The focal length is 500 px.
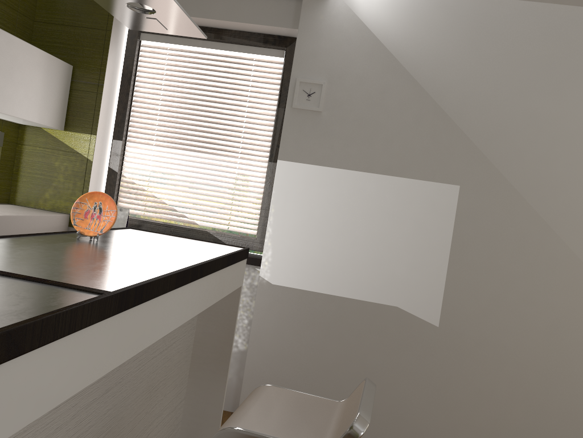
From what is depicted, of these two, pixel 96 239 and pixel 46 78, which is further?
pixel 46 78

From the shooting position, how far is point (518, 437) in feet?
9.64

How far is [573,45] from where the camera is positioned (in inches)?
113

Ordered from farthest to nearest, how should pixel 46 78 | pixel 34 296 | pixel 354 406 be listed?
1. pixel 46 78
2. pixel 354 406
3. pixel 34 296

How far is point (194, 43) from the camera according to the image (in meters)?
3.44

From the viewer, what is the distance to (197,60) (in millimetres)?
13048

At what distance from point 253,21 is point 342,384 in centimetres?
233

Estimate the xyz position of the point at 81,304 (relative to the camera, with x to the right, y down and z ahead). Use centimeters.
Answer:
(-42, 17, 101)

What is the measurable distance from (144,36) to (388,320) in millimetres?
2500

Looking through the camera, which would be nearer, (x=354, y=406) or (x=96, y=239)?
(x=354, y=406)

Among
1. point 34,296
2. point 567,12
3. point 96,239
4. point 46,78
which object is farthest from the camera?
point 46,78

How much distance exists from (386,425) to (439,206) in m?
1.34

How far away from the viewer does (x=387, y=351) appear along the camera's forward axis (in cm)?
303

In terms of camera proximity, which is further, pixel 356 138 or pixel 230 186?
pixel 230 186

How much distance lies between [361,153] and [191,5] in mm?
1472

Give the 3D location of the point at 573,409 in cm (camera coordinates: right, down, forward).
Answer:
(162, 109, 290)

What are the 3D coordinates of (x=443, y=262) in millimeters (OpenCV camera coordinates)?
(895, 254, 2979)

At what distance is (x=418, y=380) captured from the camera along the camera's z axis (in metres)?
3.01

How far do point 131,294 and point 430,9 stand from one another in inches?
100

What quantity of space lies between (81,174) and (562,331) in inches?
124

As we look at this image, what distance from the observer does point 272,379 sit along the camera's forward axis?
312 cm

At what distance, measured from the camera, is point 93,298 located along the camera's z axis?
1071 mm

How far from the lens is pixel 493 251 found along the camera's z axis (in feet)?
9.65
